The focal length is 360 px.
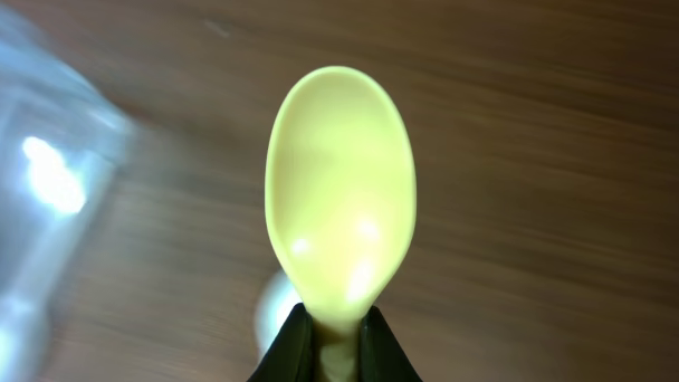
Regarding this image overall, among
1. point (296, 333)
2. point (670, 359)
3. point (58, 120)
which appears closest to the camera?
point (296, 333)

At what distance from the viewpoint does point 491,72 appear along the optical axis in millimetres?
270

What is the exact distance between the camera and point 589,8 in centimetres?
27.9

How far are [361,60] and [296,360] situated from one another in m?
0.247

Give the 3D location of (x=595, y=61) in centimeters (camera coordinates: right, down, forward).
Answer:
(19.2, -9.7, 27.0)

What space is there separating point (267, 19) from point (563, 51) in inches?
8.97

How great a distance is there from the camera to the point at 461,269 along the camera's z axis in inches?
9.54

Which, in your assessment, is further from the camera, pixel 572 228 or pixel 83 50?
pixel 83 50

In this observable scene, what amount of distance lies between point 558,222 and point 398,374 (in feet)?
0.769

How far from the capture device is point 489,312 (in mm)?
237

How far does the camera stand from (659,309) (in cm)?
23.5

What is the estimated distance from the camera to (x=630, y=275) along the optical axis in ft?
0.786

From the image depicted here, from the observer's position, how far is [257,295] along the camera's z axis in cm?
24.1

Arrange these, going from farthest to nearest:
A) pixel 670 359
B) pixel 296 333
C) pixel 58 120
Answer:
pixel 58 120 > pixel 670 359 > pixel 296 333

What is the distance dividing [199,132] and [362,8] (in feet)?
0.519

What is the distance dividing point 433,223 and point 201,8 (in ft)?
0.805

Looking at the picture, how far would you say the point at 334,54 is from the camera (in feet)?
0.902

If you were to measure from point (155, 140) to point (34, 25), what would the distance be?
0.147m

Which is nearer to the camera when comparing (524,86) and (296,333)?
(296,333)

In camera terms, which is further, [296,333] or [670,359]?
[670,359]

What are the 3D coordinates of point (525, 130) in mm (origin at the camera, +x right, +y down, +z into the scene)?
(134, -44, 261)

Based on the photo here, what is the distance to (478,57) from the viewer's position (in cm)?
27.2

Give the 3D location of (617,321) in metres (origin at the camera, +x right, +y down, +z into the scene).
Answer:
(0.179, 0.084, 0.234)
